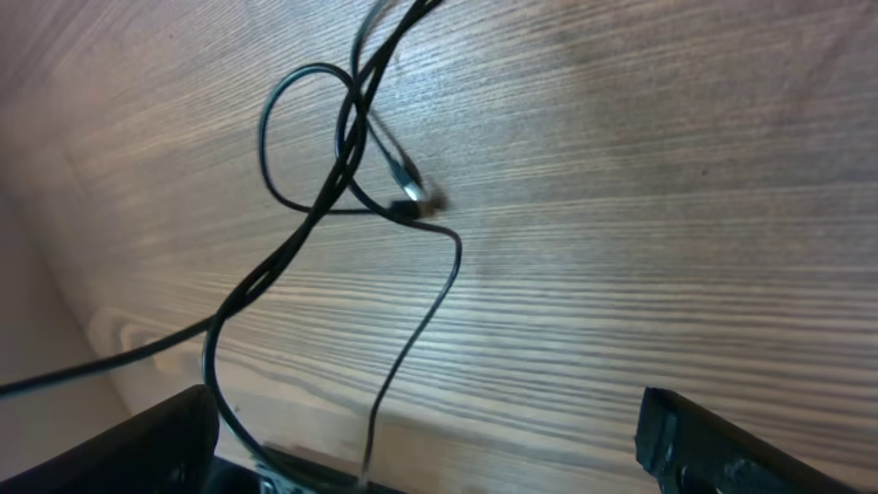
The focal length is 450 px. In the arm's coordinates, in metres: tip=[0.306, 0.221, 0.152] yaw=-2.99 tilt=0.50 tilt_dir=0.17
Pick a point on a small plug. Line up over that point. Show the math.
Small plug: pixel (405, 207)
Spot straight below the gripper: (592, 197)
Gap right in the image ~ -0.113 m
Gap up in the image ~ -0.028 m
Image right, in the arm's axes = (cos(yaw), sin(yaw)) = (cos(-2.99), sin(-2.99)) = (-0.989, -0.151)
Image up, in the arm's axes = (-sin(yaw), cos(yaw)) = (0.151, -0.989)
Move = gap right * image right + gap up * image up = -0.113 * (-0.989, -0.151) + (-0.028) * (0.151, -0.989) = (0.108, 0.045) m
Target = tip + move = (0.306, 0.221) + (0.108, 0.045) = (0.414, 0.266) m
Length of the move = sqrt(0.108**2 + 0.045**2) = 0.117 m
Already lined up (within 0.02 m)? 0.117 >= 0.02, so no
